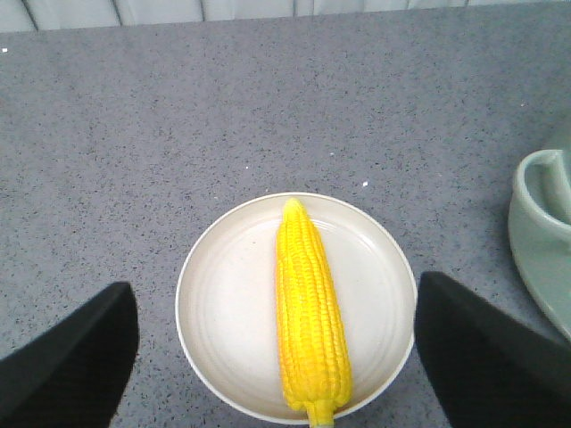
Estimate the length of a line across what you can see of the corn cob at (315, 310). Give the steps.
Real size ~ 4.7 cm
Endpoints: (276, 316), (338, 308)
Size in the image = sqrt((338 - 276)**2 + (316 - 308)**2) = 63 px
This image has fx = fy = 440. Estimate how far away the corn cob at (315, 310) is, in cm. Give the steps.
Depth = focal length * real size / size in the image = 440 * 4.7 / 63 = 32.8 cm
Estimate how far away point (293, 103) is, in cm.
52.8
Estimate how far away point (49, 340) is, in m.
0.088
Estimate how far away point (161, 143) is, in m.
0.502
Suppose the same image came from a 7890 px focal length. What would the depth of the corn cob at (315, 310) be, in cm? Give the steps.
Depth = focal length * real size / size in the image = 7890 * 4.7 / 63 = 588.6 cm
